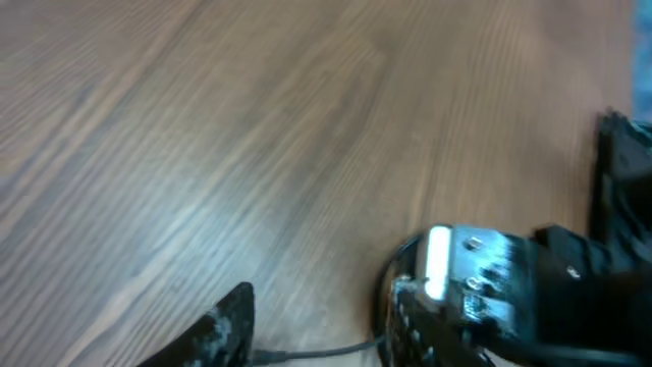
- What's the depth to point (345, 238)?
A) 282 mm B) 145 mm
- A) 282 mm
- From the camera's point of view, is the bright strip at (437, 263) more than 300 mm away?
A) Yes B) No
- B) No
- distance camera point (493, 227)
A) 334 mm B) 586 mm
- A) 334 mm
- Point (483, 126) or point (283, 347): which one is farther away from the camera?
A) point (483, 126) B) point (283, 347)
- A) point (483, 126)
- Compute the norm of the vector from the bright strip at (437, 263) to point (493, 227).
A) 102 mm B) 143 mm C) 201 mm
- C) 201 mm
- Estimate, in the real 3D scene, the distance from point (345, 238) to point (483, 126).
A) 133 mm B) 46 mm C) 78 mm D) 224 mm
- D) 224 mm
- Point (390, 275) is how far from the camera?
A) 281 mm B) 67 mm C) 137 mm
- A) 281 mm
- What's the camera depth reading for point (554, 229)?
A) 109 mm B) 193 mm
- B) 193 mm
